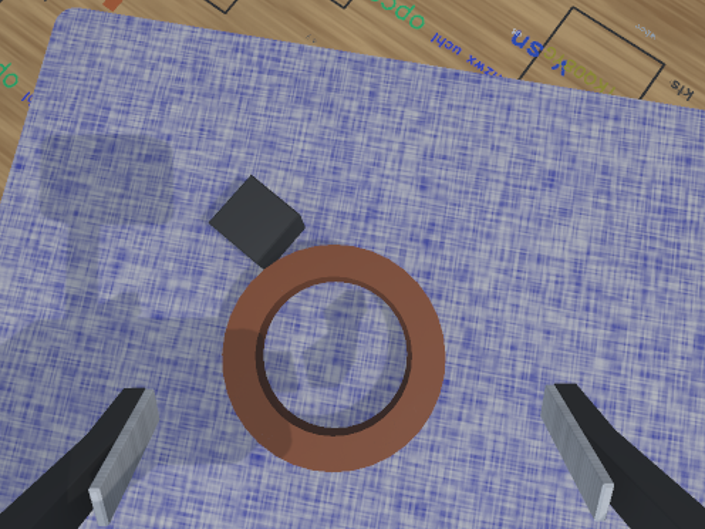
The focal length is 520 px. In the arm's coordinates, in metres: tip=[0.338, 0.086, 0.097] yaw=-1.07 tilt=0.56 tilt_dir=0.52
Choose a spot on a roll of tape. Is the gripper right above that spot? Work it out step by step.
Roll of tape: pixel (297, 431)
Spot straight below the gripper: (351, 372)
Error right in the picture ~ -0.026 m
Error up in the picture ~ -0.026 m
Picture right, in the arm's axes = (cos(yaw), sin(yaw)) = (cos(-1.07), sin(-1.07)) = (0.480, -0.877)
Picture up, in the arm's axes = (-sin(yaw), cos(yaw)) = (0.877, 0.480)
Move = error right * picture right + error up * picture up = -0.026 * (0.480, -0.877) + (-0.026) * (0.877, 0.480) = (-0.035, 0.010) m
New position = tip + move = (0.338, 0.086) + (-0.035, 0.010) = (0.303, 0.096) m
Distance to move = sqrt((-0.035)**2 + 0.010**2) = 0.036 m
Lined up (within 0.02 m)? 0.036 >= 0.02, so no
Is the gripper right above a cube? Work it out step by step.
Cube: pixel (257, 222)
Spot straight below the gripper: (351, 372)
Error right in the picture ~ -0.044 m
Error up in the picture ~ 0.074 m
Picture right, in the arm's axes = (cos(yaw), sin(yaw)) = (cos(-1.07), sin(-1.07)) = (0.480, -0.877)
Picture up, in the arm's axes = (-sin(yaw), cos(yaw)) = (0.877, 0.480)
Move = error right * picture right + error up * picture up = -0.044 * (0.480, -0.877) + 0.074 * (0.877, 0.480) = (0.044, 0.074) m
New position = tip + move = (0.338, 0.086) + (0.044, 0.074) = (0.382, 0.160) m
Distance to move = sqrt(0.044**2 + 0.074**2) = 0.086 m
Lined up (within 0.02 m)? 0.086 >= 0.02, so no
